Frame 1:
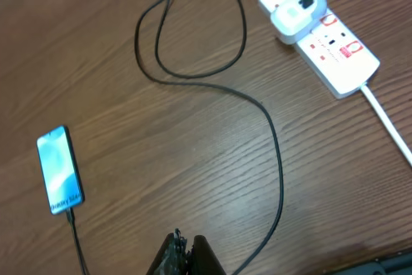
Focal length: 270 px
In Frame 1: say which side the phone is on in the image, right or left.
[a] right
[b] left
b
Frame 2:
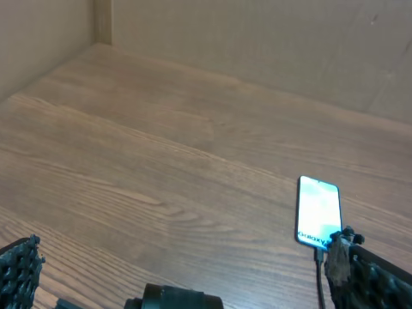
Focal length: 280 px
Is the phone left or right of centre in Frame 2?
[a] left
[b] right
b
